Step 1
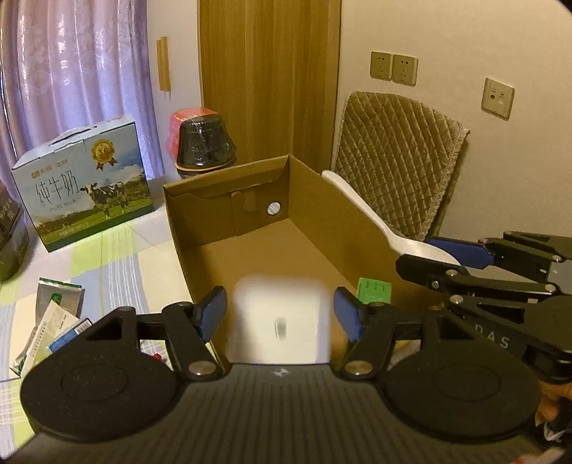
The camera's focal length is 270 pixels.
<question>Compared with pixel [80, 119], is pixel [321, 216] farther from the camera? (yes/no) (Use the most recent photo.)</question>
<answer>No.</answer>
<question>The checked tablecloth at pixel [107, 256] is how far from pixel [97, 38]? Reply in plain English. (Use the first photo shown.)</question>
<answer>Approximately 119.3 centimeters.</answer>
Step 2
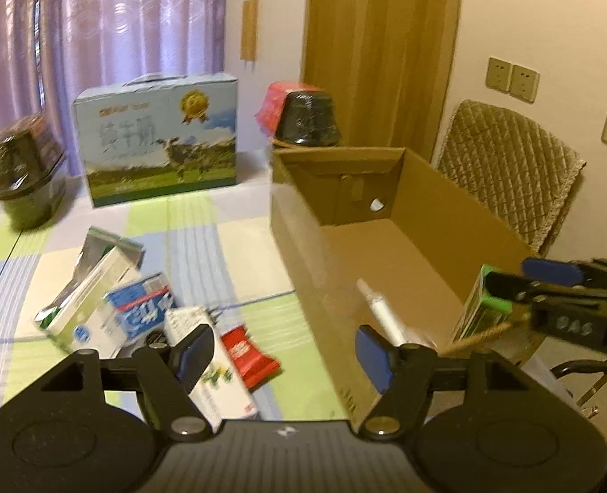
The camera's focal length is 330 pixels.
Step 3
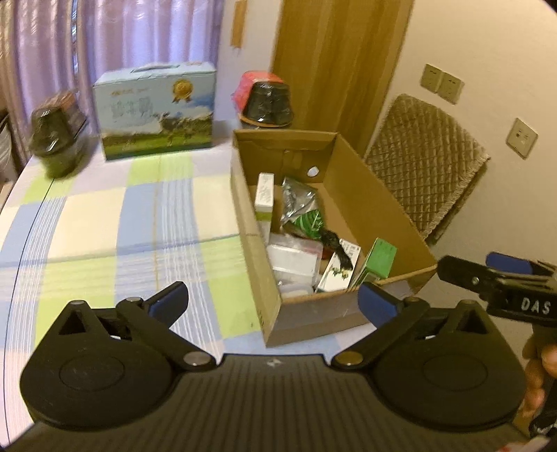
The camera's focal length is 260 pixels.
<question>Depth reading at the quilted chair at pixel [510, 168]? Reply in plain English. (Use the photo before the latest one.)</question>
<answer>It's roughly 70.9 centimeters from the lens.</answer>
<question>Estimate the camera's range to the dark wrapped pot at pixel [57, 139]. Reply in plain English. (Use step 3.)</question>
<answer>Roughly 39.4 centimeters.</answer>
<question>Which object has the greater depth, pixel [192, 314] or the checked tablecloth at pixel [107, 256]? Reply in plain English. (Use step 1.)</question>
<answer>The checked tablecloth at pixel [107, 256], I'd say.</answer>
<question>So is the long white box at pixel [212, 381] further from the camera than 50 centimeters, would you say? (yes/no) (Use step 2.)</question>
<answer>No.</answer>
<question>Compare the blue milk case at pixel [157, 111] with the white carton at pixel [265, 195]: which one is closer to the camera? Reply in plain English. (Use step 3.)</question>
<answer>The white carton is closer.</answer>
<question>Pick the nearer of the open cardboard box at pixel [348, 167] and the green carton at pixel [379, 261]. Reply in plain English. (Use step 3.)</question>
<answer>The green carton is the nearer one.</answer>
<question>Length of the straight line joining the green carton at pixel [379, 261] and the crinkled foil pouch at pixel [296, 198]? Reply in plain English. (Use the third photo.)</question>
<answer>~21.3 centimeters</answer>
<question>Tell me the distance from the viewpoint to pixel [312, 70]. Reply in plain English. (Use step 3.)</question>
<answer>About 72.0 centimeters from the camera.</answer>
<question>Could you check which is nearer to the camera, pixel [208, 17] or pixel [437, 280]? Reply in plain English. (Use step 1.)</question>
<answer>It looks like pixel [437, 280] is nearer.</answer>
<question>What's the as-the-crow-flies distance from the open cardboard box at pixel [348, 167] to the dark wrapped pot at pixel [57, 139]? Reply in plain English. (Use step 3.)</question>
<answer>~61.4 centimeters</answer>
